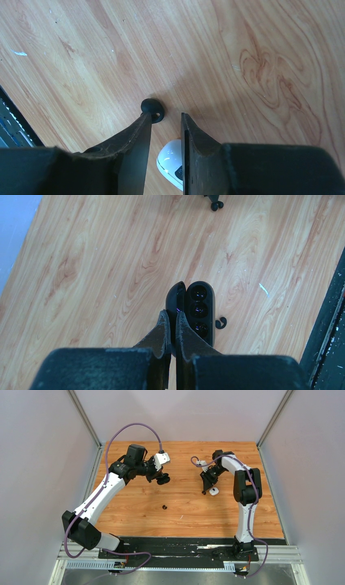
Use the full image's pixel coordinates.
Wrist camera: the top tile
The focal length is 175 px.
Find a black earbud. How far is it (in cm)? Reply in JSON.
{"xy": [152, 109], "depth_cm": 15.8}
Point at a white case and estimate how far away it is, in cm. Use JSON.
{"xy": [172, 162], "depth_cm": 15.4}
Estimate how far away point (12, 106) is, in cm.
31.2
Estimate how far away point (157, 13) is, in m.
0.13
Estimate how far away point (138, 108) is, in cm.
17.7
